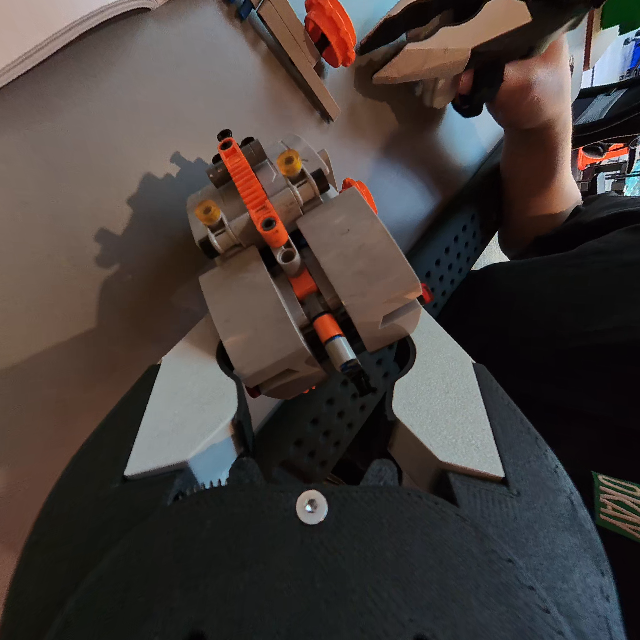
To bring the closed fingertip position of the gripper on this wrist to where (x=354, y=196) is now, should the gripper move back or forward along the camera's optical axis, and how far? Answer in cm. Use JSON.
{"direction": "back", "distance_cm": 6.1}

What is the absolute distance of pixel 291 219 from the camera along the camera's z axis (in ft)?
0.311

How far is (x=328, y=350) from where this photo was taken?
85mm

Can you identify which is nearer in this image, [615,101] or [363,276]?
[363,276]

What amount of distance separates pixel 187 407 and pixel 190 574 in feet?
0.128

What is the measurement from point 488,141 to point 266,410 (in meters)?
0.431

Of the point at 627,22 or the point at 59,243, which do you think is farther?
the point at 627,22

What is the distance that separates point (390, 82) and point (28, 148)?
0.724 feet

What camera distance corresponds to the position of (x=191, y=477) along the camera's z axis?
0.062 m

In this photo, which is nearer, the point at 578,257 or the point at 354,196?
the point at 354,196

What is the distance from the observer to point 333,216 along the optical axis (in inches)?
3.57

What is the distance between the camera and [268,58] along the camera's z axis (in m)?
0.164

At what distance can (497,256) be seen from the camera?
47.1 cm

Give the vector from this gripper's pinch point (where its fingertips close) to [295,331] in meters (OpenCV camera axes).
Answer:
(-0.007, 0.018, -0.067)

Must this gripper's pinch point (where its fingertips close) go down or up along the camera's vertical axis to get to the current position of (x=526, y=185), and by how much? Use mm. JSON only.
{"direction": "up", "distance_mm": 156}

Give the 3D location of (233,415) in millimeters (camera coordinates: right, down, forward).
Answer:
(-23, 25, 71)

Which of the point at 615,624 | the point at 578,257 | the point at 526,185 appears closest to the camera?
the point at 615,624

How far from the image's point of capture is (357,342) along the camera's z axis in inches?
3.70

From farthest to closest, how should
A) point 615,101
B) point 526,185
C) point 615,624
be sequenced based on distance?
point 615,101, point 526,185, point 615,624

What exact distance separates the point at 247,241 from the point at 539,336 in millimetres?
299

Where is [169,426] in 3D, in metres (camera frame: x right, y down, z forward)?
(-0.039, 0.027, 0.069)

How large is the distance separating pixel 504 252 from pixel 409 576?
51.1 centimetres

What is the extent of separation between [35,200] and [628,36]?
5.648 metres

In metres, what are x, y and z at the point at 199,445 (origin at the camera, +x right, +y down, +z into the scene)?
(-0.029, 0.030, 0.064)

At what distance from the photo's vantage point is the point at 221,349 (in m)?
0.096

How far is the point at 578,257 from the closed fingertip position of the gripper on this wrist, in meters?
0.316

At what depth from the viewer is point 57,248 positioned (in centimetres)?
12.5
